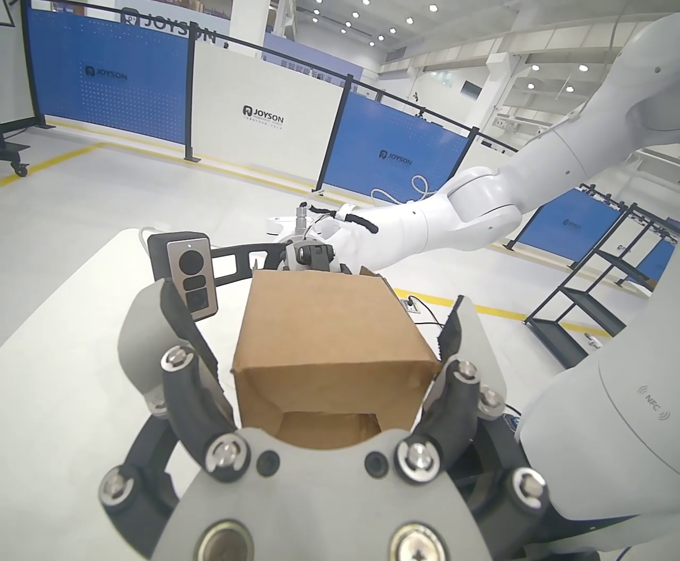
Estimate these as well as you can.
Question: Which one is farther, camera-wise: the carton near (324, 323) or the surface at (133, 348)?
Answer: The carton near (324, 323).

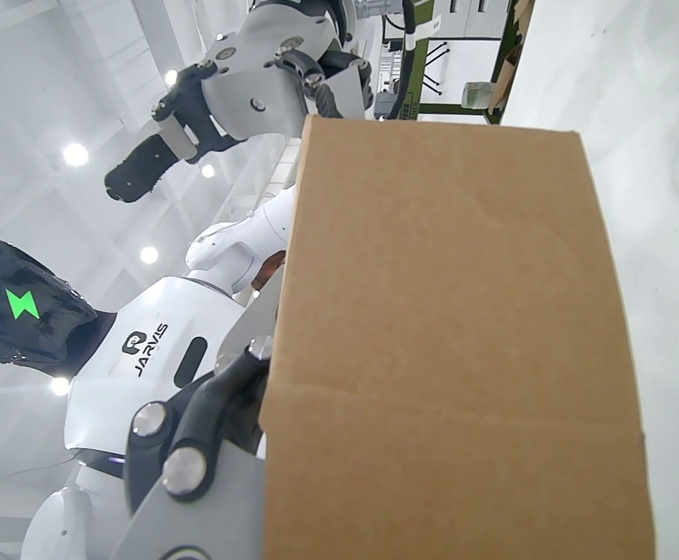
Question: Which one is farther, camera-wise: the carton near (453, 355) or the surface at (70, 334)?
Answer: The surface at (70, 334).

